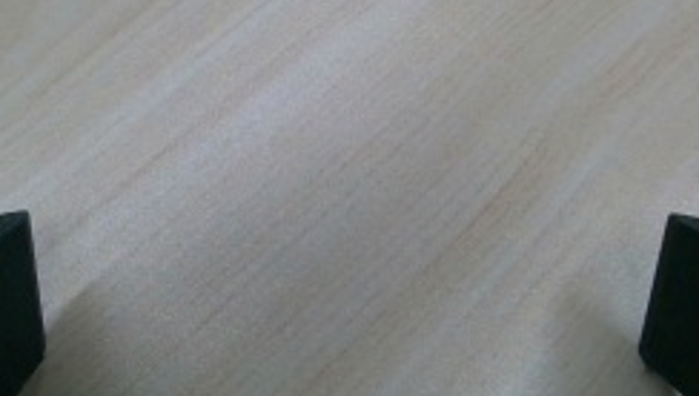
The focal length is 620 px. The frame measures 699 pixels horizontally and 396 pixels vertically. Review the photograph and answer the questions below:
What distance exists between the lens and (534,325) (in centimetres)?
10.4

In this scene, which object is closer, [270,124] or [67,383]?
[67,383]

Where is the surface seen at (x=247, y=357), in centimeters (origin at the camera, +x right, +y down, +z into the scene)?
(-1.6, 2.5, 9.7)

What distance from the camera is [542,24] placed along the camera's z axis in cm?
13.3

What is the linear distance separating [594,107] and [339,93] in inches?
1.94

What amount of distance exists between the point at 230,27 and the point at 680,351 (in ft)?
0.313

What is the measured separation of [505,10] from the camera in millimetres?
134

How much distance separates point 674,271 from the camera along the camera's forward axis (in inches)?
3.38

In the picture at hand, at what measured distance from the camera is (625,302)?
108 mm

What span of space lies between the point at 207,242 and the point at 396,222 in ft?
0.108

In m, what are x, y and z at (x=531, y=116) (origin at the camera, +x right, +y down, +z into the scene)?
(0.034, -0.016, 0.123)

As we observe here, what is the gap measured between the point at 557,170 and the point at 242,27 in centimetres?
6.7

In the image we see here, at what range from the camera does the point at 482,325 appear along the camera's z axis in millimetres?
104

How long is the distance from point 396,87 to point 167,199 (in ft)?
0.161

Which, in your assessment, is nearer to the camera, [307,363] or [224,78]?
[307,363]

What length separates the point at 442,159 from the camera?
0.382ft

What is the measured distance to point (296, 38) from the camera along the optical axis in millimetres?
126

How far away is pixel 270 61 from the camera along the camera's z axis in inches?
4.83

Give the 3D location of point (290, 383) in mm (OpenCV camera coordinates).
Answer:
(-9, 29, 96)

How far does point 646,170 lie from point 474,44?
0.132 feet
